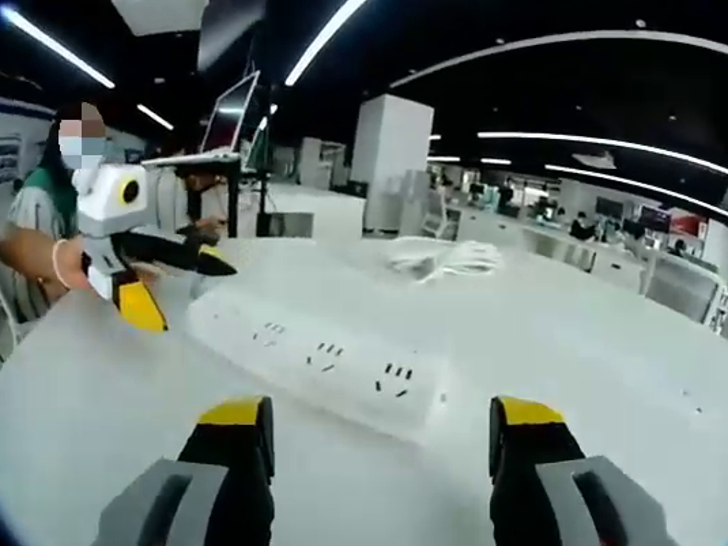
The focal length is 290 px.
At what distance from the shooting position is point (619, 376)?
0.638 ft

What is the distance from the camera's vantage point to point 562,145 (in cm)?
402.5

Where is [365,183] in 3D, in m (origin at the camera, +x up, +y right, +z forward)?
(1.469, 0.011, 4.557)

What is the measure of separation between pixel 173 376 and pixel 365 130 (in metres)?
5.083

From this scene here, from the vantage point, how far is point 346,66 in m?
3.545

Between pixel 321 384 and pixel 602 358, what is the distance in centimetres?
30.2

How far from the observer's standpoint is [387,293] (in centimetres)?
36.5

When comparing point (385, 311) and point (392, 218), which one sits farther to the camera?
point (392, 218)

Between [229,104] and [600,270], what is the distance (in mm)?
2347

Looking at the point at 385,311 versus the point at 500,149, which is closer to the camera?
the point at 385,311

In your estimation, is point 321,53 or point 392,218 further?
point 392,218

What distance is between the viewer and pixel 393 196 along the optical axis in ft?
14.933

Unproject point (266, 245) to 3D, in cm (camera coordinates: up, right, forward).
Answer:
(5.2, -18.7, 52.6)

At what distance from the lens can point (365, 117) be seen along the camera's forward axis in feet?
14.917

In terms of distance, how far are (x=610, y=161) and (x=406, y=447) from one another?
618.5 centimetres

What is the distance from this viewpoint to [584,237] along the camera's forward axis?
219.0 centimetres

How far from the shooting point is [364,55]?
315.9cm

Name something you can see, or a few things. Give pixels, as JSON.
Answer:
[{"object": "person", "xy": [51, 215]}]
